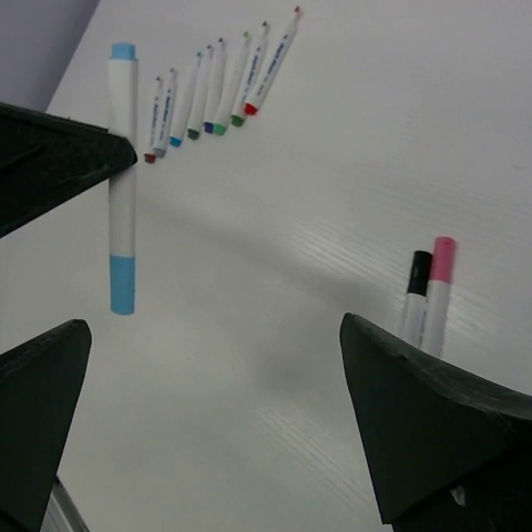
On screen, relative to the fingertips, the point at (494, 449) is lower.
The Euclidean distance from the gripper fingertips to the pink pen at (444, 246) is 20.5 cm.
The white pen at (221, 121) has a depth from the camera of 43.7 cm.
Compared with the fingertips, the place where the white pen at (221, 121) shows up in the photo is higher.
